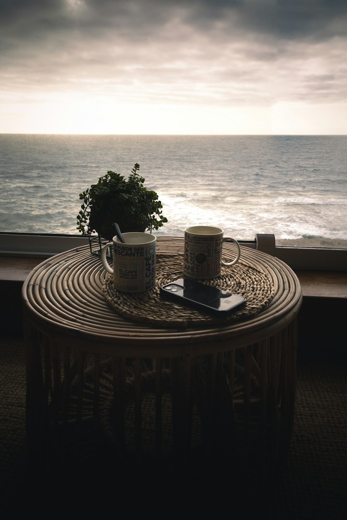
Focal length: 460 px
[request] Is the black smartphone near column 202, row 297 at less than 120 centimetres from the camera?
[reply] yes
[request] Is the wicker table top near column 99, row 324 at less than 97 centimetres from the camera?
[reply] yes
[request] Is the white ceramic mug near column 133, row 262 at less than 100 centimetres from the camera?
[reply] yes
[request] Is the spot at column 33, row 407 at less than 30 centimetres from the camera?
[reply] no
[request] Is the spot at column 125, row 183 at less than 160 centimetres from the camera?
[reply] yes
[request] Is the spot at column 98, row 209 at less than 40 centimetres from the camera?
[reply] no
